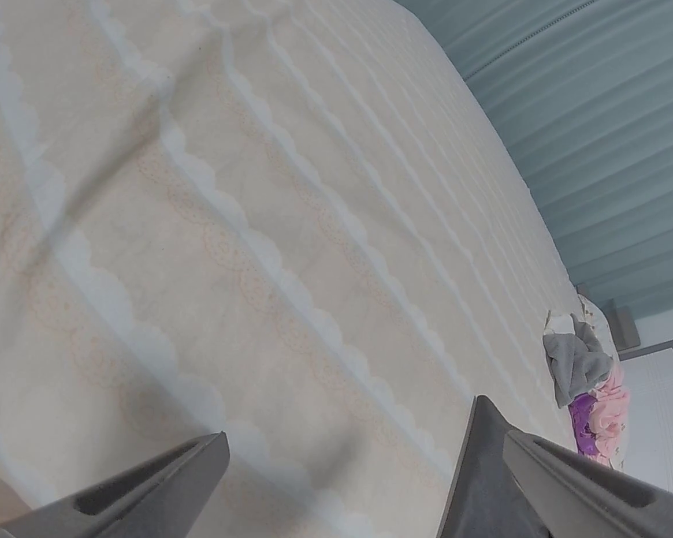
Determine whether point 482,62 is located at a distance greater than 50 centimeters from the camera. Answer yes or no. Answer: yes
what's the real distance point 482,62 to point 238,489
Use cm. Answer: 171.7 centimeters
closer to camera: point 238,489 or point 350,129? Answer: point 238,489
